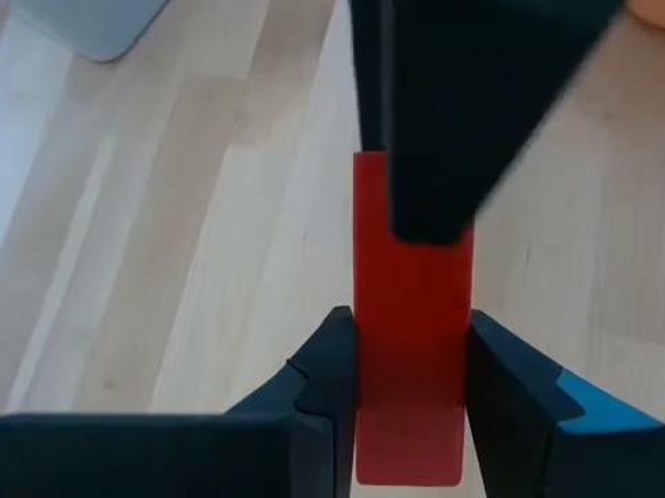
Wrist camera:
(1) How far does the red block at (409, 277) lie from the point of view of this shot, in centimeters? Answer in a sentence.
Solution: From the lens, the red block at (409, 277) is about 8.8 cm away.
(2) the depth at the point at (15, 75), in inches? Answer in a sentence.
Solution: From where the picture was taken, the point at (15, 75) is about 15.1 in away.
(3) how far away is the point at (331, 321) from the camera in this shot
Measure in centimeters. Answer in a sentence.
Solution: The point at (331, 321) sits 9.5 cm from the camera.
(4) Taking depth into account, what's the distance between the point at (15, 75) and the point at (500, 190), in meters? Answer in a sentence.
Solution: Measured point to point, the point at (15, 75) and the point at (500, 190) are 0.392 m apart.
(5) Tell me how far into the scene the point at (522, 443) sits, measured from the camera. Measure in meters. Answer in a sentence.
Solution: In camera coordinates, the point at (522, 443) has a depth of 0.064 m.
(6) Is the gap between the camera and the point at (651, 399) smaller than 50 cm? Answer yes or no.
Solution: Yes.
